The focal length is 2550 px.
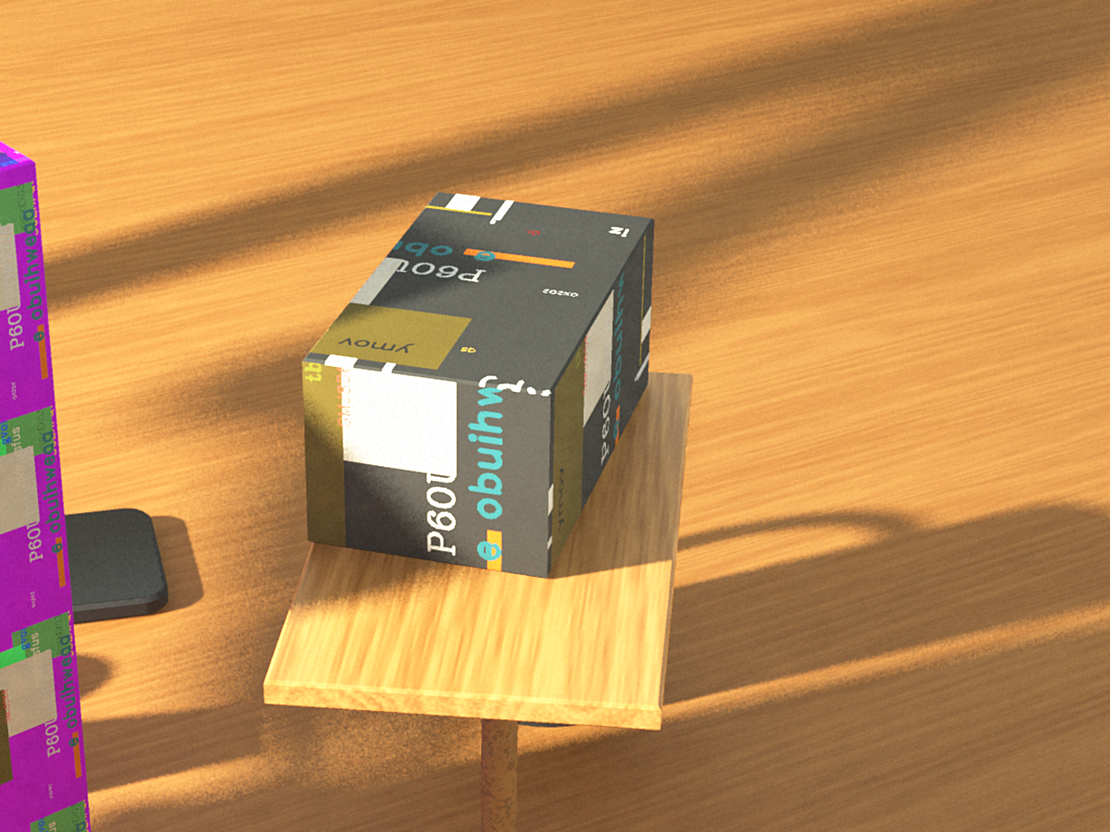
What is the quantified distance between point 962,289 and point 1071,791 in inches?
16.67

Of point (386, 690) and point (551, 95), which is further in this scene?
point (551, 95)

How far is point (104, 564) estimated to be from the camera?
1.017 meters

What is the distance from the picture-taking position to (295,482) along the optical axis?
109.5cm

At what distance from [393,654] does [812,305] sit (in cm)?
60.8

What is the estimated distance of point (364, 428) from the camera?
2.357 ft

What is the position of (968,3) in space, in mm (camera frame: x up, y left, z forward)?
(272, -272, 1678)

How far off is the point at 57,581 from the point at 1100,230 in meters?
0.749

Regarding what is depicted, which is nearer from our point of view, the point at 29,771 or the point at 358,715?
the point at 29,771

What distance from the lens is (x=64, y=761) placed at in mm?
788

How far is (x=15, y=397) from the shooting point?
28.55 inches

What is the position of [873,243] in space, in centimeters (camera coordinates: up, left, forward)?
(9.0, -16.6, 133.0)

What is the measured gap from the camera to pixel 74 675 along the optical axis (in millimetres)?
778

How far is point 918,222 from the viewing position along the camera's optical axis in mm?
1356

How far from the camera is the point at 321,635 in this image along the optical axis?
0.698 meters

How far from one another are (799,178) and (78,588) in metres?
0.555

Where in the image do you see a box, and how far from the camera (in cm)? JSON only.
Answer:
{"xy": [478, 384], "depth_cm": 70.3}

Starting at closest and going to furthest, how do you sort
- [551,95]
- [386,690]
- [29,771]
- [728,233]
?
[386,690] → [29,771] → [728,233] → [551,95]
